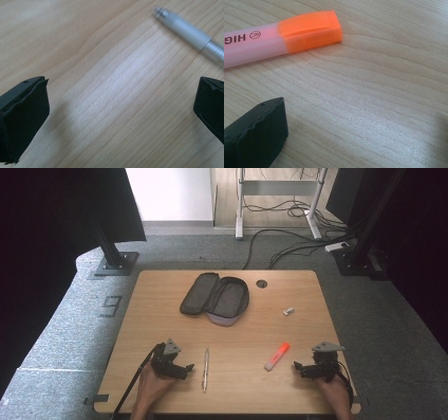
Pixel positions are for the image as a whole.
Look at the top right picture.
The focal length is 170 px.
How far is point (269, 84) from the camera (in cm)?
11.1
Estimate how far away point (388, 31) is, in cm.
13.2
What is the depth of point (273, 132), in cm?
7.0
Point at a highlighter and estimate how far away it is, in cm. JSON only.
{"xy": [263, 40], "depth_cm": 11.0}
